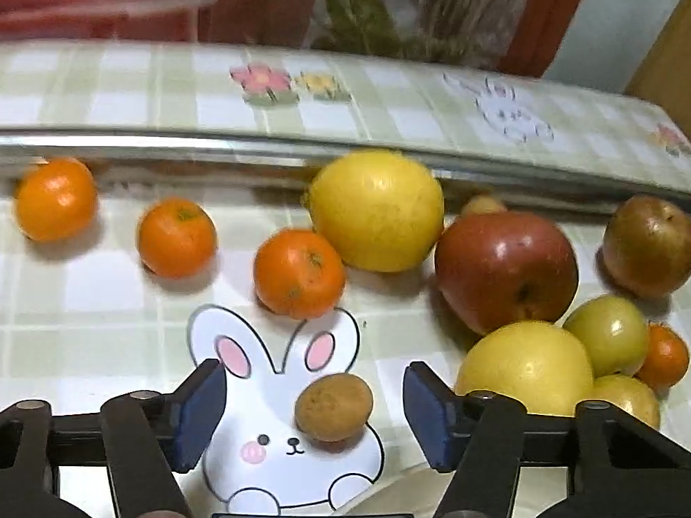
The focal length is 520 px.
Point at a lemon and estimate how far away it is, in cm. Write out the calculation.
Pixel: (378, 205)
Edge pixels: (309, 210), (444, 210)
Apparent size = 444 − 309 = 135 px
True size ≈ 5.9 cm
Depth = focal length × true size ÷ apparent size = 520 × 5.9 ÷ 135 = 22.7 cm
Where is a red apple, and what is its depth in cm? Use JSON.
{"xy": [505, 267], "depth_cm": 20.2}
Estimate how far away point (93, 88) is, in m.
0.289
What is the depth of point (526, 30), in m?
0.613
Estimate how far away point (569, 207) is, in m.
0.305
